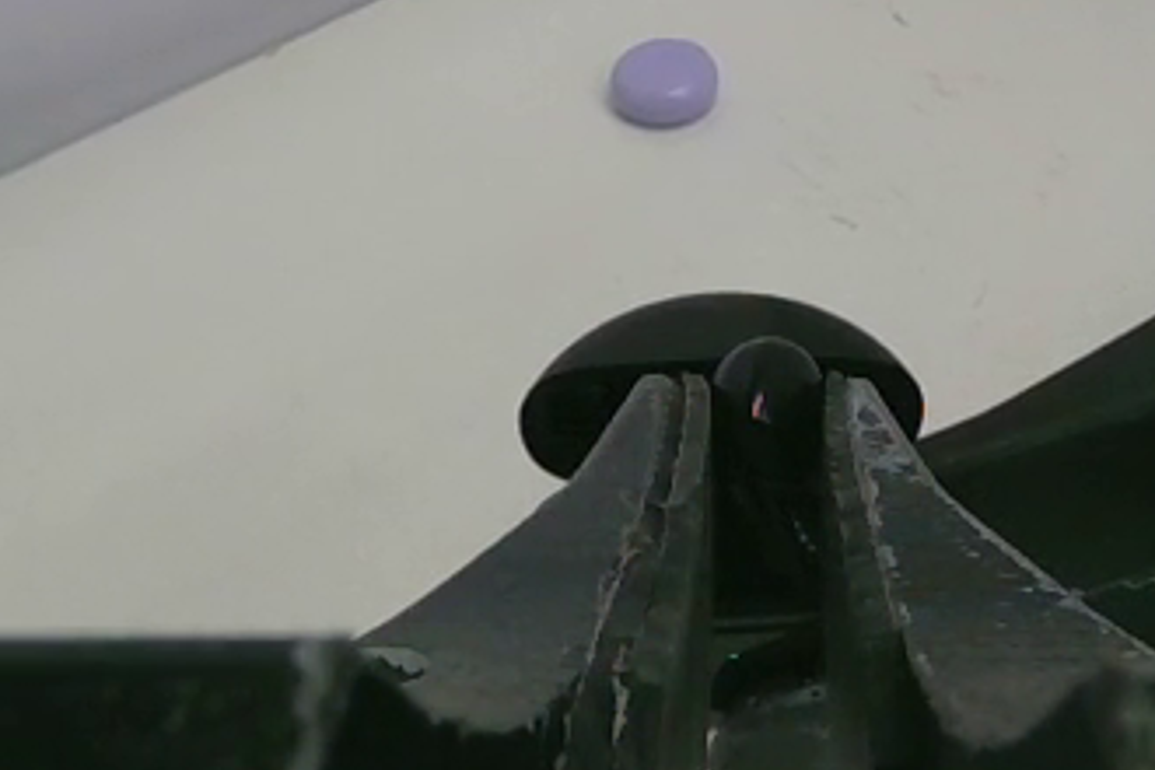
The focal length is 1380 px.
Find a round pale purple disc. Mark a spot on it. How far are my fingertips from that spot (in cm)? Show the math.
Where the fingertips would meet: pixel (768, 414), depth ~ 14.9 cm
Round pale purple disc: pixel (663, 78), depth ~ 62.3 cm
Forward = object depth - fingertip depth = 62.3 - 14.9 = 47.4 cm
Right of the fingertips ~ -4.8 cm
Down from the fingertips ~ -9.5 cm
Straight-line distance = sqrt(forward**2 + right**2 + down**2) = sqrt(47.4**2 + (-4.8)**2 + (-9.5)**2) = 48.6 cm
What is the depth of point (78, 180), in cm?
60.3
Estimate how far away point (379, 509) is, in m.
0.48
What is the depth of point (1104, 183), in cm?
59.4
